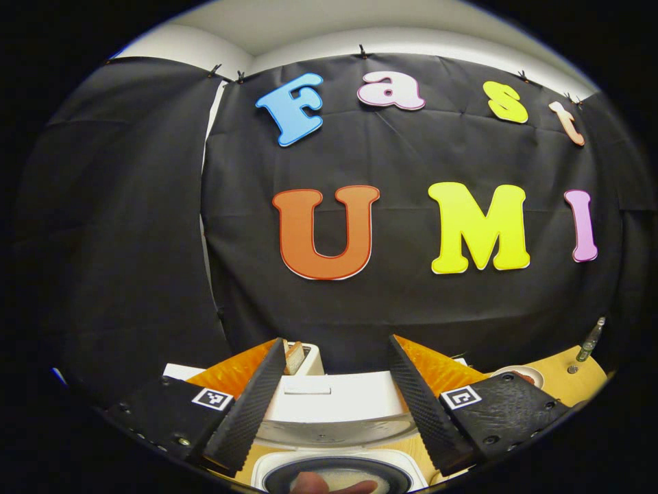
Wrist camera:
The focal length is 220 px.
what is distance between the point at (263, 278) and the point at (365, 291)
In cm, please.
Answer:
Roughly 30 cm
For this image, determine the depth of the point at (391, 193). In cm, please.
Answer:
Roughly 56 cm
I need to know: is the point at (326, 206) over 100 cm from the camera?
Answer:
No
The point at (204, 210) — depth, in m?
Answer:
Roughly 0.64 m
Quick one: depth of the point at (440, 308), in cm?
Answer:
Roughly 54 cm
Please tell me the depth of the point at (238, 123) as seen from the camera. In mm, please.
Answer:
Roughly 633 mm
